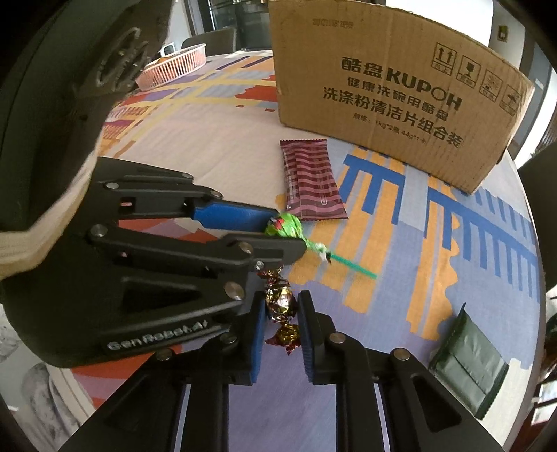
Behind the surface at x=250, y=366, at a greater camera distance, sits the surface at x=115, y=162, by 3 cm.
In terms of distance to the camera, between the surface at x=402, y=350 and the surface at x=179, y=80 the larger belongs to the surface at x=179, y=80.
Seen from the camera, of the surface at x=225, y=354 and the surface at x=324, y=179 the further one is the surface at x=324, y=179.
From the lens, the surface at x=243, y=89 is about 30 cm away.
Measured in 3D, the distance from the surface at x=402, y=350 to the surface at x=115, y=162 is 17 cm.
